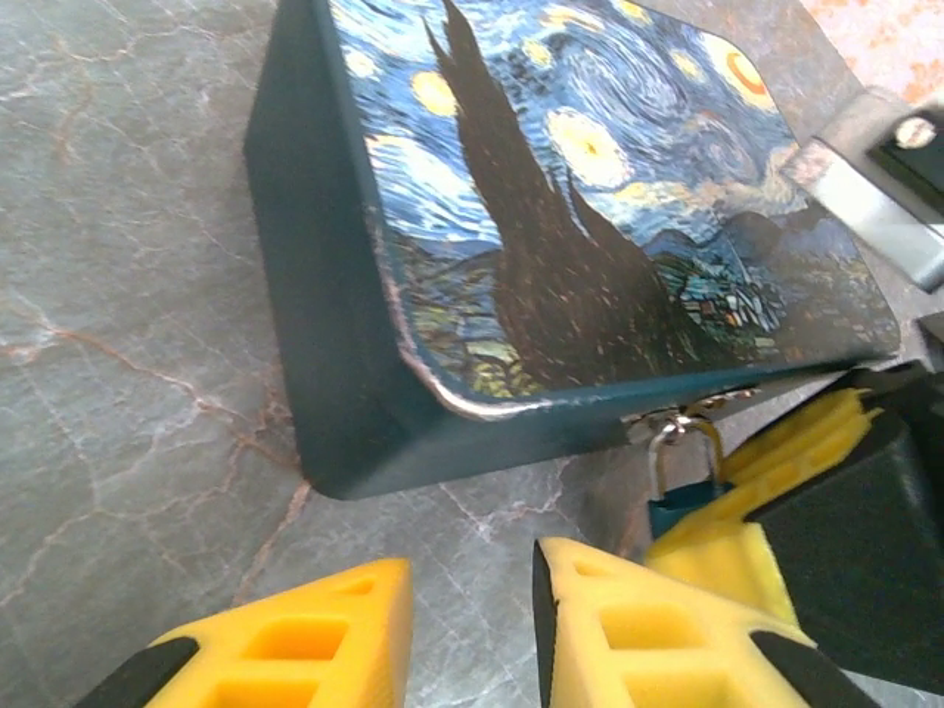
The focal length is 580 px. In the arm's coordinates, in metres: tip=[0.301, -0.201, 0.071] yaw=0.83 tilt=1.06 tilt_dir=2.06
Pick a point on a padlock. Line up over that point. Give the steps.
Padlock: pixel (670, 505)
Spot straight below the gripper: (348, 607)
Gap right in the image ~ 0.085 m
Gap up in the image ~ 0.029 m
Image right, in the arm's axes = (cos(yaw), sin(yaw)) = (cos(0.83), sin(0.83)) = (0.675, 0.738)
Image up, in the arm's axes = (-sin(yaw), cos(yaw)) = (-0.738, 0.675)
Move = gap right * image right + gap up * image up = 0.085 * (0.675, 0.738) + 0.029 * (-0.738, 0.675) = (0.036, 0.082) m
Goal = tip + move = (0.301, -0.201) + (0.036, 0.082) = (0.337, -0.119) m
Distance to move = sqrt(0.036**2 + 0.082**2) = 0.090 m
Lined up to begin with (within 0.02 m)? 0.090 >= 0.02, so no
